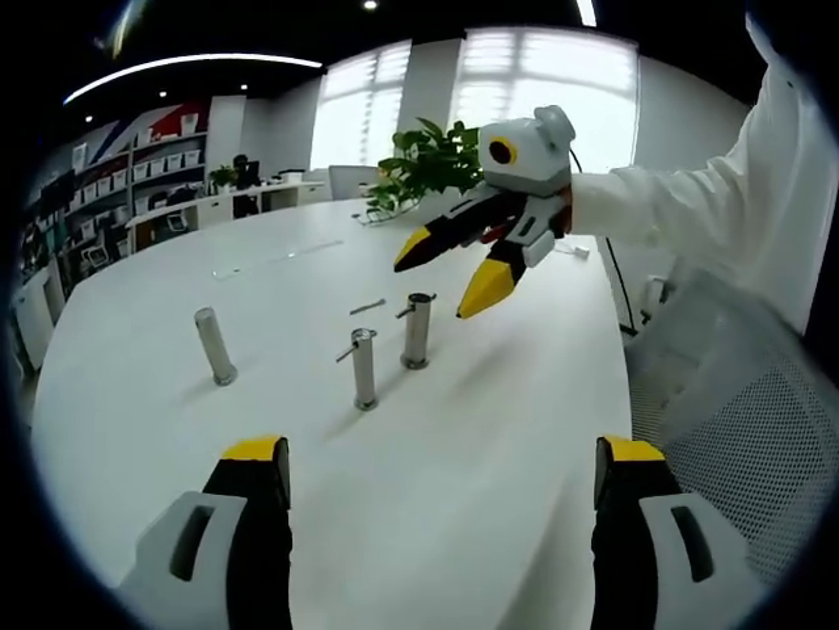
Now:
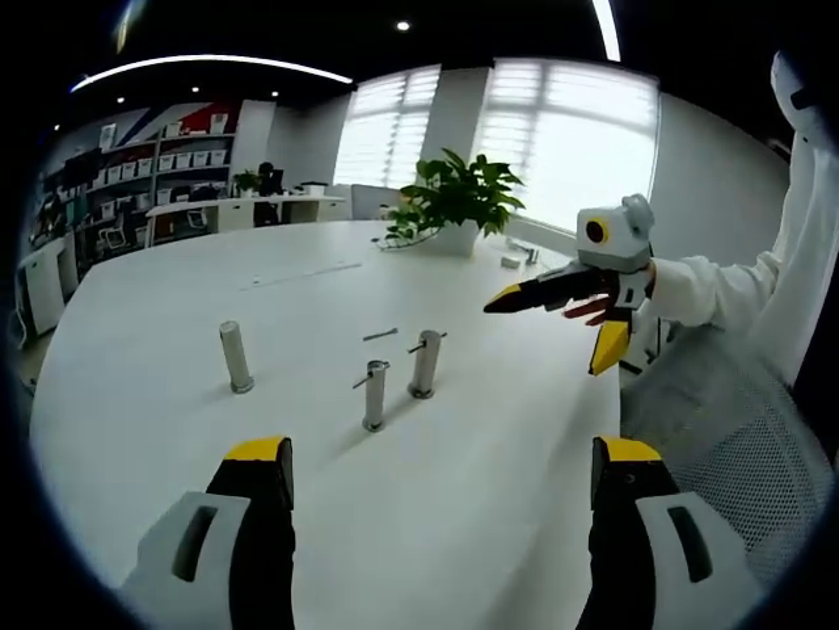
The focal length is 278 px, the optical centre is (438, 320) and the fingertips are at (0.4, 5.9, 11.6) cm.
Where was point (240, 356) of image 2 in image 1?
[219, 344]
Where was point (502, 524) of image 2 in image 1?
[515, 500]
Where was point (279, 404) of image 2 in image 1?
[267, 393]
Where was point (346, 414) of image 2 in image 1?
[336, 394]
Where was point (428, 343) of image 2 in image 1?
[417, 307]
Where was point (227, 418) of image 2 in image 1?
[213, 411]
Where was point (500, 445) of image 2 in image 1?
[505, 412]
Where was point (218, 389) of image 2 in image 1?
[201, 383]
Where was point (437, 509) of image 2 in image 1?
[443, 490]
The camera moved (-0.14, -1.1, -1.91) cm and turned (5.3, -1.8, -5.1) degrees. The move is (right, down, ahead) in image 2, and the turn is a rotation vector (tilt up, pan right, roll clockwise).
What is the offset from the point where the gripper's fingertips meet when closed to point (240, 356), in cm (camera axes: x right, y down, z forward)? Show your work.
Match in image 1: (219, 344)
Lens distortion: too large to triangulate
Estimated depth ≈ 19.8 cm
Right of the camera ≈ -17.4 cm
Down from the camera ≈ 3.1 cm
Offset = (right, down, depth) - fingertips = (-17.4, 3.1, 19.8) - (0.4, 5.9, 11.6) = (-17.8, -2.8, 8.2) cm
Between the fingers? no
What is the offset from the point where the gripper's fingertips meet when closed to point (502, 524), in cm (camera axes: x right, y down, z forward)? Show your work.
Match in image 1: (515, 500)
Lens distortion: too large to triangulate
Estimated depth ≈ 15.2 cm
Right of the camera ≈ 4.5 cm
Down from the camera ≈ 14.2 cm
Offset = (right, down, depth) - fingertips = (4.5, 14.2, 15.2) - (0.4, 5.9, 11.6) = (4.1, 8.3, 3.6) cm
Between the fingers? no
